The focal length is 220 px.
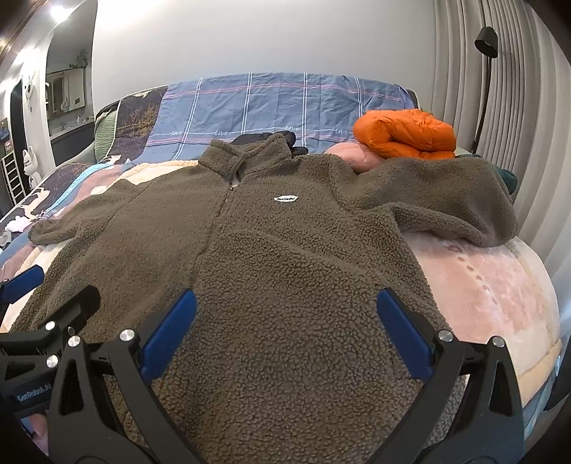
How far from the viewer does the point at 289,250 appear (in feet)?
0.832

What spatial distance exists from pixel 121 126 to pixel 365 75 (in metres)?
1.622

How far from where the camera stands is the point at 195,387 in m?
0.130

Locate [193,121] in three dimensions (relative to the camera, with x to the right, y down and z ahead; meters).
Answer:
(-0.499, -0.574, 1.014)

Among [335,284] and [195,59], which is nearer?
[335,284]

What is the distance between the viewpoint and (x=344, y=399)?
0.117 meters

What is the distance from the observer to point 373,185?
0.358 metres

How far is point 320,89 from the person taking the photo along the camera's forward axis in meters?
1.015

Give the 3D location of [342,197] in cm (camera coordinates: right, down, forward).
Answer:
(9.5, -5.2, 36.4)

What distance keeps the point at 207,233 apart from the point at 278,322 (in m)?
0.190

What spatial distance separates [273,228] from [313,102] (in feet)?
3.188

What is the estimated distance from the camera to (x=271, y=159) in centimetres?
48.5

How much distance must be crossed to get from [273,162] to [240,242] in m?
0.251

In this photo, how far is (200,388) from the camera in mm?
130

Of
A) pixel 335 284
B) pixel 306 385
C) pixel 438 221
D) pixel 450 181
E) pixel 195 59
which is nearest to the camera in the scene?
pixel 306 385

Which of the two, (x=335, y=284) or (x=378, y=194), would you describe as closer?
(x=335, y=284)

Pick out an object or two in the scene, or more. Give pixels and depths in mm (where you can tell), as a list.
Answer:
- orange puffer [406,134]: 369 mm
- soft plush blanket [493,286]

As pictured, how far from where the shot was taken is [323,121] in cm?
102.1
